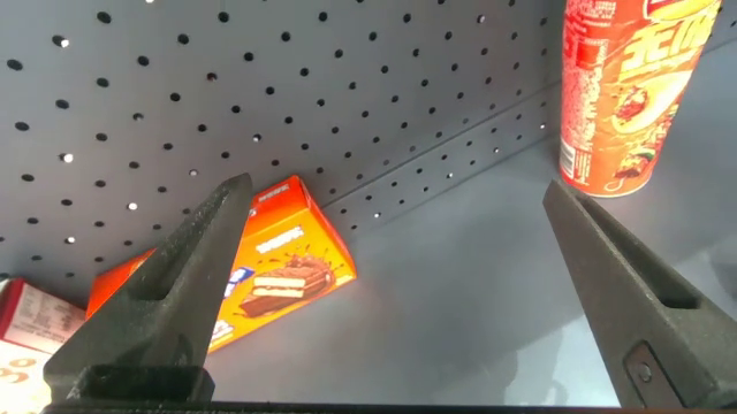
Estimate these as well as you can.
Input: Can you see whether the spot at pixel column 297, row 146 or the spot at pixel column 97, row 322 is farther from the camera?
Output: the spot at pixel column 297, row 146
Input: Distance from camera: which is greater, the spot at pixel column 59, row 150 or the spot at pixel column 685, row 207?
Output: the spot at pixel column 685, row 207
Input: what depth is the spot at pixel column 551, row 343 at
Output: 0.249 m
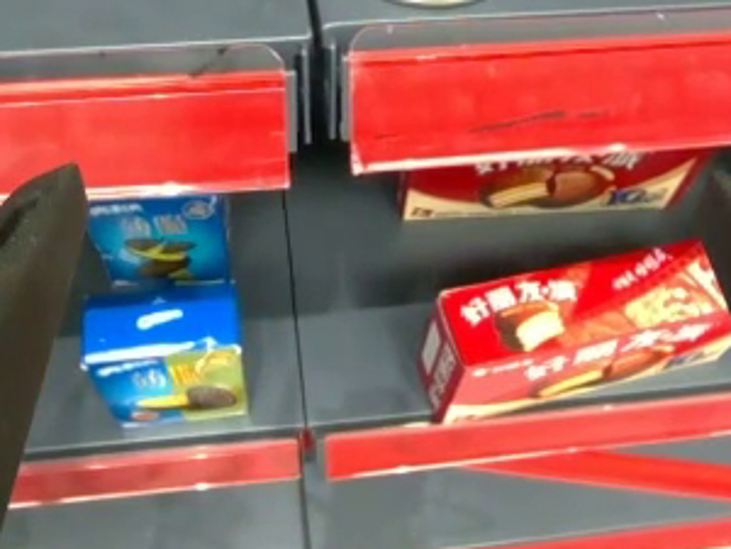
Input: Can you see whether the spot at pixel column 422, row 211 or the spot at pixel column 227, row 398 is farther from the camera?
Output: the spot at pixel column 422, row 211
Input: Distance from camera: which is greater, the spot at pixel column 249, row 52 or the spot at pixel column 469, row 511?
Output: the spot at pixel column 469, row 511
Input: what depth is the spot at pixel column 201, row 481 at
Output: 0.618 m
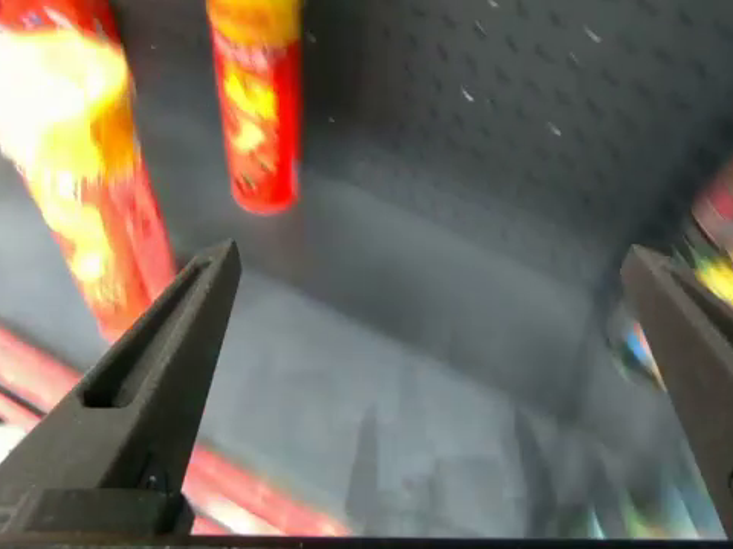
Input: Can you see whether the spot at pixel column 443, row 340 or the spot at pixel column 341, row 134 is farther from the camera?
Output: the spot at pixel column 341, row 134
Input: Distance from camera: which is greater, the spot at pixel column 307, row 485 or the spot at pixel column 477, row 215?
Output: the spot at pixel column 477, row 215
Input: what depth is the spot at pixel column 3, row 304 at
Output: 0.418 m
